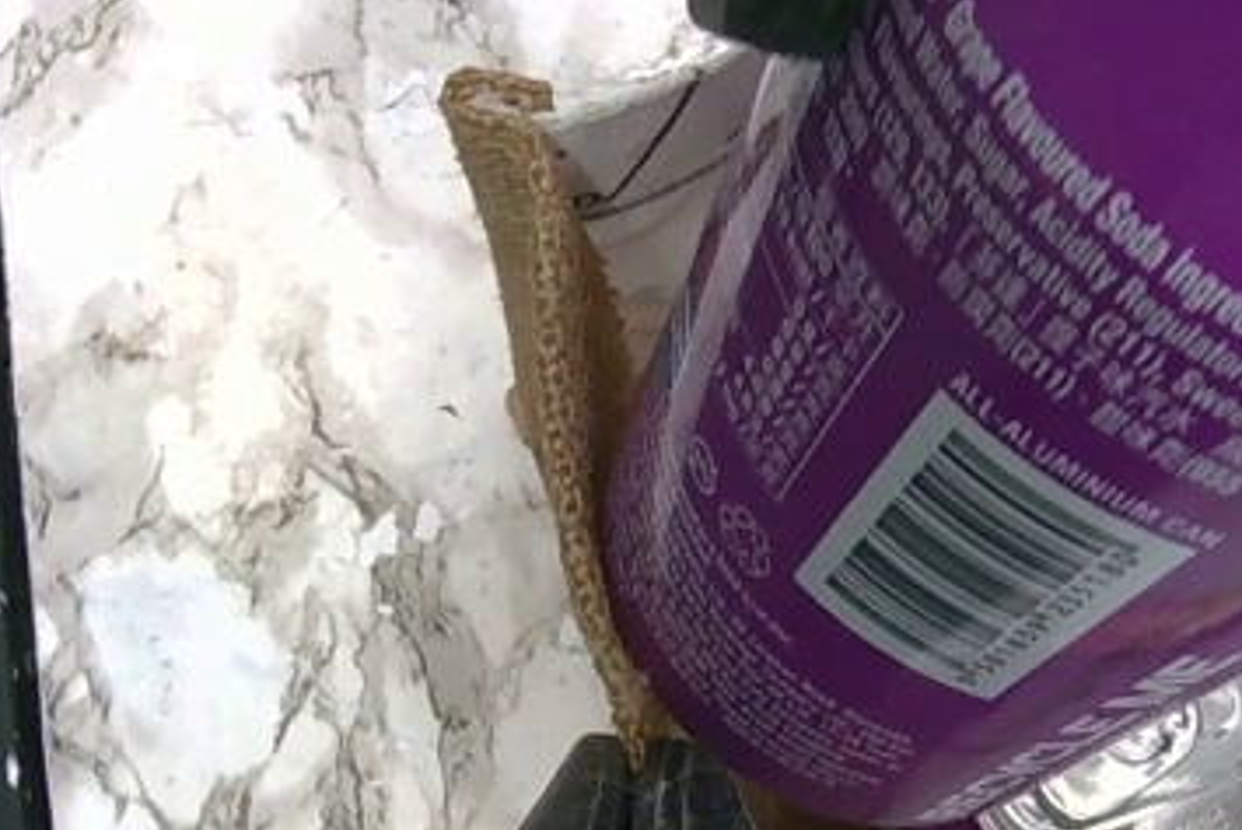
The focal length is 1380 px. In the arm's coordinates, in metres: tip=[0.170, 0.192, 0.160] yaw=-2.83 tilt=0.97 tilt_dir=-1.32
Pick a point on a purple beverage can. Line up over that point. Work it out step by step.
Purple beverage can: pixel (1086, 341)
Where the gripper would land: (607, 734)
Error right in the picture ≈ 0.020 m
Error up in the picture ≈ 0.026 m
Picture right, in the arm's axes = (cos(yaw), sin(yaw)) = (cos(-2.83), sin(-2.83)) = (-0.952, -0.307)
Picture up, in the arm's axes = (-sin(yaw), cos(yaw)) = (0.307, -0.952)
Move = error right · picture right + error up · picture up = 0.020 · (-0.952, -0.307) + 0.026 · (0.307, -0.952) = (-0.011, -0.031) m
Target = tip + move = (0.170, 0.192) + (-0.011, -0.031) = (0.159, 0.161) m
Distance to move = √((-0.011)² + (-0.031)²) = 0.033 m
Already lined up (within 0.02 m)? 0.033 ≥ 0.02, so no
